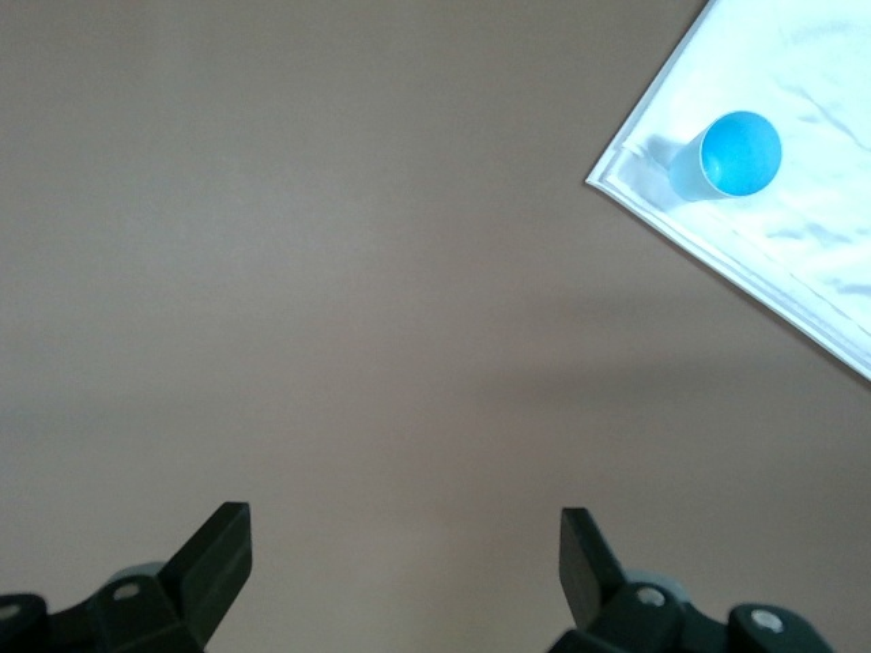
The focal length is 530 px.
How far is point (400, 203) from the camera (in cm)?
55.1
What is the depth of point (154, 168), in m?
0.542
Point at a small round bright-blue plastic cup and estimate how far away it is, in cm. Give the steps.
Location: (732, 159)
Opposite edges: (701, 132), (752, 192)
Size in the image = sqrt((752 - 701)^2 + (192 - 132)^2) = 79 px
True size ≈ 7.9 cm
Depth = focal length * true size / size in the image = 530 * 7.9 / 79 = 53.0 cm
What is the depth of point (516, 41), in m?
0.541
